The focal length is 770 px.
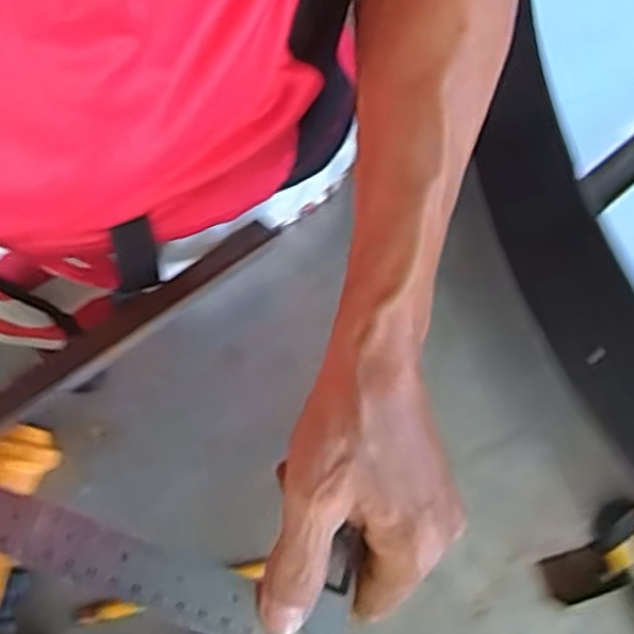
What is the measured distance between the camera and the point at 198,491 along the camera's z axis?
0.524 m

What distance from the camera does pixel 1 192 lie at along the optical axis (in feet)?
1.050

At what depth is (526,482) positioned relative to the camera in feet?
1.738

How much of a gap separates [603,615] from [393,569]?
0.244m

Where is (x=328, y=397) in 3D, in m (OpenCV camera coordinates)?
(0.004, 0.033, 0.330)

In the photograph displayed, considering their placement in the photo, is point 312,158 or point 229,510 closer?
point 312,158

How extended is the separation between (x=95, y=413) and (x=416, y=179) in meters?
0.292

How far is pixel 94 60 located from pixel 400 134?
0.455 feet

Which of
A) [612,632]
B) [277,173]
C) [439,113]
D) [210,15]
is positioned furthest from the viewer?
[612,632]

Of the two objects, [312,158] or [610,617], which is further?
[610,617]

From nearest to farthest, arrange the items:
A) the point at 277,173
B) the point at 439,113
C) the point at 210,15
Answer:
the point at 210,15
the point at 439,113
the point at 277,173

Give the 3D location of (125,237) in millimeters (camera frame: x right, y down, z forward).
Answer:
(-103, -44, 408)

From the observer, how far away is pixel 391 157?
34.8 centimetres

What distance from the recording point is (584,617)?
0.514 meters

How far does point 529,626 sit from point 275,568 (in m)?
0.251

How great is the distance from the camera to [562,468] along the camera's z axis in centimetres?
53.1

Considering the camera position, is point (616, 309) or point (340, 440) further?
point (616, 309)

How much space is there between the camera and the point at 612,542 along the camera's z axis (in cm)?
51.8

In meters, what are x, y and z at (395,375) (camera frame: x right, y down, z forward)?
(0.033, 0.024, 0.336)

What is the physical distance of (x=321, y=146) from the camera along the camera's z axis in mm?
438

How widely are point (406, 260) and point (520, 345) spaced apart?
0.751 feet

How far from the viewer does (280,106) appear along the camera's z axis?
0.370 m
